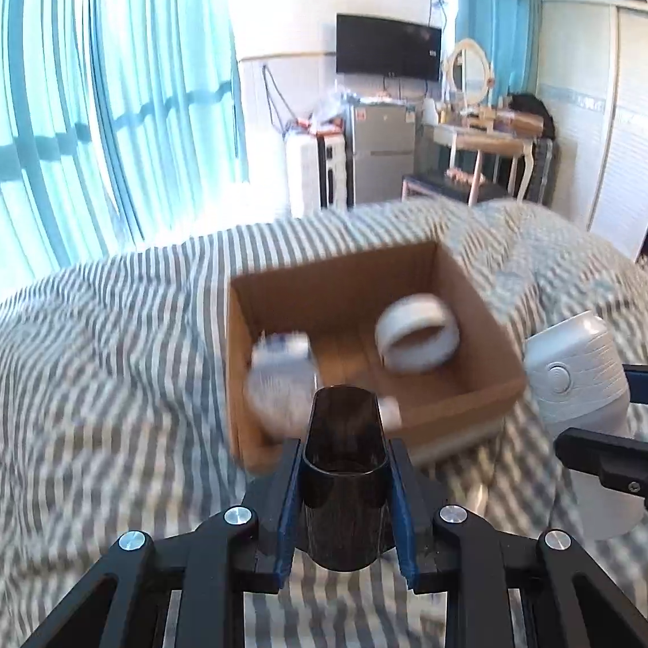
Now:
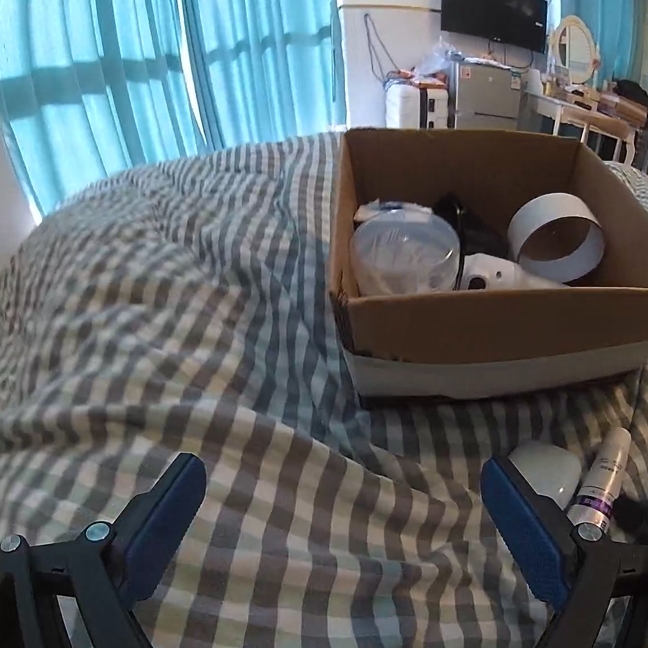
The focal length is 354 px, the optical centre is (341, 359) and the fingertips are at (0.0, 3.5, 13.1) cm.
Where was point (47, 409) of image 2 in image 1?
[67, 545]
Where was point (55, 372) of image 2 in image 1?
[56, 513]
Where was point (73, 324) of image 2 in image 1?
[57, 472]
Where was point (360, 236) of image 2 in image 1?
[250, 379]
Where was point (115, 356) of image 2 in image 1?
[101, 501]
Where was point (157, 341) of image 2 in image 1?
[123, 481]
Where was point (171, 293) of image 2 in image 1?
[122, 438]
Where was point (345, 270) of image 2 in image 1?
[240, 414]
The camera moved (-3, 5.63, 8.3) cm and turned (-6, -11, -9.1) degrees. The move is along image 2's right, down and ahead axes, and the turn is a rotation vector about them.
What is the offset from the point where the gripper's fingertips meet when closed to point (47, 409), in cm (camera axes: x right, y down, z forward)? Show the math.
Same point in image 1: (67, 545)
Lens distortion: too large to triangulate
Estimated depth: about 12.4 cm
Right of the camera: about -14.1 cm
Down from the camera: about 2.4 cm
From the fingertips = (right, down, depth) - fingertips = (-14.1, 2.4, 12.4) - (0.0, 3.5, 13.1) = (-14.1, -1.1, -0.7) cm
Between the fingers? no
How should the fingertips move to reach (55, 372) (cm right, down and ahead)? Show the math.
Same point in image 1: (56, 513)
Lens distortion: too large to triangulate
Estimated depth: about 15.3 cm
Right of the camera: about -16.4 cm
Down from the camera: about 0.7 cm
From the fingertips = (right, down, depth) - fingertips = (-16.4, 0.7, 15.3) - (0.0, 3.5, 13.1) = (-16.4, -2.8, 2.2) cm
Between the fingers? no
